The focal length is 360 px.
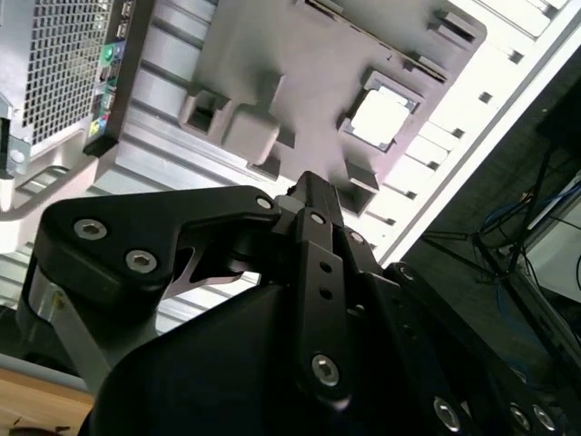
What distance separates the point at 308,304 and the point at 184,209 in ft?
0.14

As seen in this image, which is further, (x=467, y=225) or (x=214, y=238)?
(x=467, y=225)

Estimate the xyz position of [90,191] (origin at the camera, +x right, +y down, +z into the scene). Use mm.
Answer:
(-228, -27, 410)

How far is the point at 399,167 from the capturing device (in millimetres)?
381

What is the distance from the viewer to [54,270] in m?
0.07

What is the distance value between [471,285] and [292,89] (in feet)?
4.93

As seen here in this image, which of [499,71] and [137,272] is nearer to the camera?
[137,272]

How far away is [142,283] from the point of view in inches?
2.77

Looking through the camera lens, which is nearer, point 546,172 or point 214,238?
point 214,238

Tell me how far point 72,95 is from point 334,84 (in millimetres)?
217

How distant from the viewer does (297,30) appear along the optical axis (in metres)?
0.31

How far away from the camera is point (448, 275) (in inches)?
59.80

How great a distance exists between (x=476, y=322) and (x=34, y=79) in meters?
1.87

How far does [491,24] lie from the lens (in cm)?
30.7

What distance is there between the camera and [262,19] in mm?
308

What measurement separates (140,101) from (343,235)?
308mm

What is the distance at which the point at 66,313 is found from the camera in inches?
2.87

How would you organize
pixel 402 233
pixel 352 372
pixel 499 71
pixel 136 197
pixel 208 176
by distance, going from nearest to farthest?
pixel 352 372 → pixel 136 197 → pixel 499 71 → pixel 208 176 → pixel 402 233

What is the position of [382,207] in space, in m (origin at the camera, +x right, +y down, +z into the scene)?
(0.106, -0.009, 0.408)

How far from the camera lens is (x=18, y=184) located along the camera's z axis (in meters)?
0.24

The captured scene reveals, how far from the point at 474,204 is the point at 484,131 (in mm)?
1108

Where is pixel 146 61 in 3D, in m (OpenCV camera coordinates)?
(-0.134, -0.144, 0.335)

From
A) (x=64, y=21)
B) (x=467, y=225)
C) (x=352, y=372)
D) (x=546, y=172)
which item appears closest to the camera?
(x=352, y=372)
